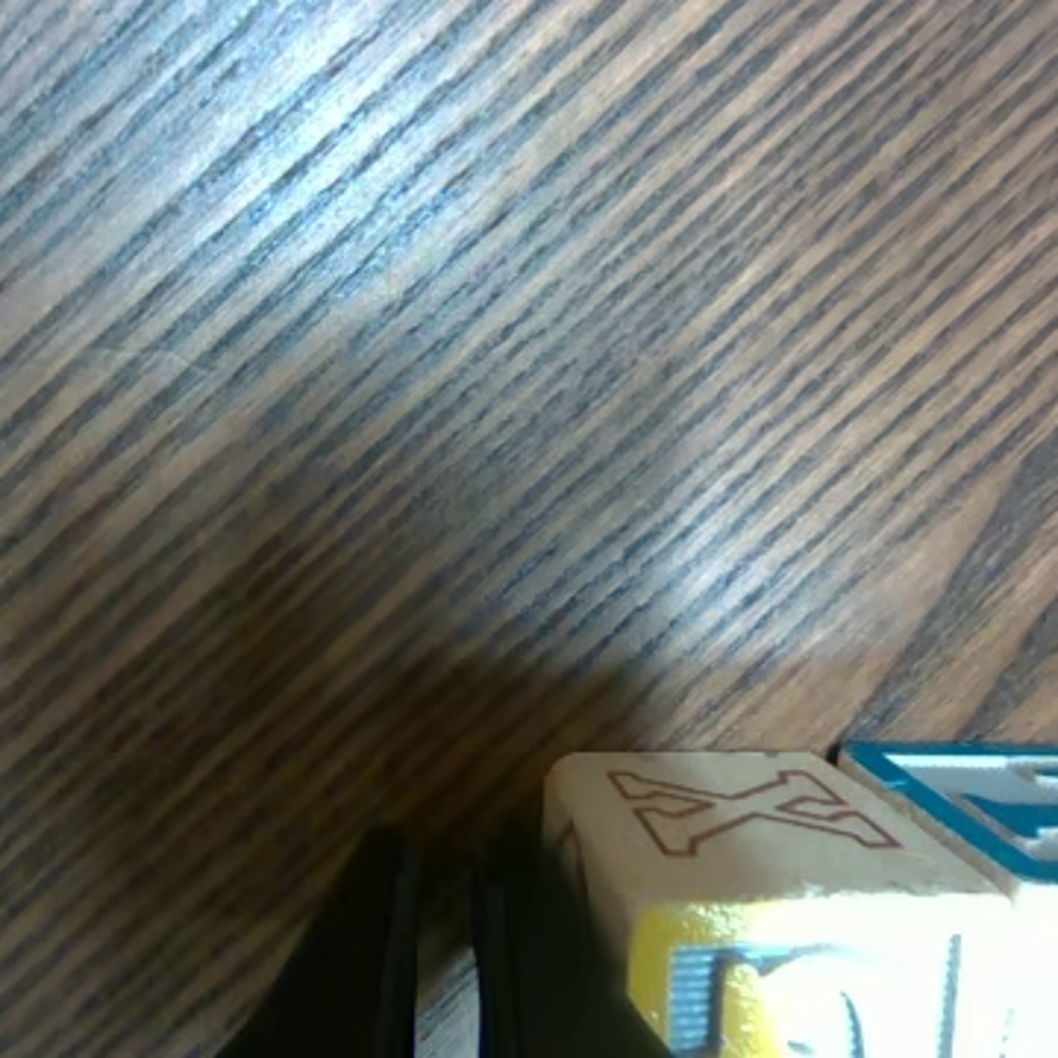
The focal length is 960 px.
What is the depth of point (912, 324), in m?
0.094
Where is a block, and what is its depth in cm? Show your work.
Location: (797, 921)
Opposite edges: (589, 905), (1006, 905)
Size in the image = 1006 - 589 = 417 px
Physical size ≈ 3.1 cm
Distance from the camera = focal length · physical size / size in the image = 960 · 3.1 / 417 = 7.1 cm
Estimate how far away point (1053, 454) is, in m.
0.097
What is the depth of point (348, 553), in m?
0.092
